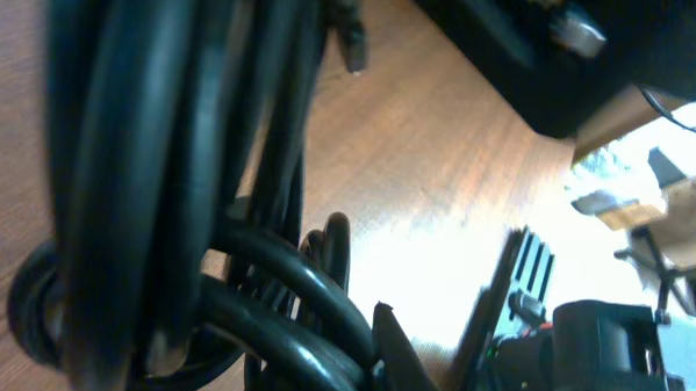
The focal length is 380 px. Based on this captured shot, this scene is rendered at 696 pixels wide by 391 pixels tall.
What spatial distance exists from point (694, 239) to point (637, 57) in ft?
8.575

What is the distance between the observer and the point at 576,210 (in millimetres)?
2085

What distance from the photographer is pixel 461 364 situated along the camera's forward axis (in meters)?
0.394

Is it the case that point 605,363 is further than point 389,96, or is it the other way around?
point 389,96

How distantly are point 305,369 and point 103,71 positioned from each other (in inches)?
2.22

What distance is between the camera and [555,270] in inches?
19.58

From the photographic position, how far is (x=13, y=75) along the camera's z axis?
1.040 ft

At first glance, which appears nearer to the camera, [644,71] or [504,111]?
[644,71]

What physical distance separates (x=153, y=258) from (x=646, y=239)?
2.755m

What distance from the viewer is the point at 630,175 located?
5.946ft

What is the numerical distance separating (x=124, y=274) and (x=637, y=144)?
2241 mm

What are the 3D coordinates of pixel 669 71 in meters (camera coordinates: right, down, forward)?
(0.055, -0.021, 0.063)

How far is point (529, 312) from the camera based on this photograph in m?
0.416

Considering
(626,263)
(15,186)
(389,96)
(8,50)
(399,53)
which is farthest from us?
(626,263)

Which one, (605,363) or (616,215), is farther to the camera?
(616,215)

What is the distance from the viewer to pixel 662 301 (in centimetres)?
200.3

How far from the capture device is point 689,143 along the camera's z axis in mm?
1852

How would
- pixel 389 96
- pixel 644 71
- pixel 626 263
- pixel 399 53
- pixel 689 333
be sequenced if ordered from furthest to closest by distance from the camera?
pixel 626 263, pixel 399 53, pixel 389 96, pixel 689 333, pixel 644 71

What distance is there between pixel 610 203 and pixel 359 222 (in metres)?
2.104

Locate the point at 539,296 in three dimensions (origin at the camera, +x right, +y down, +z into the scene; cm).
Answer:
(23.6, 12.4, 45.9)

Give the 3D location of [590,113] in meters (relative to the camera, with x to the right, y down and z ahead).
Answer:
(0.049, -0.017, 0.075)

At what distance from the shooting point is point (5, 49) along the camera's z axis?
32.3cm
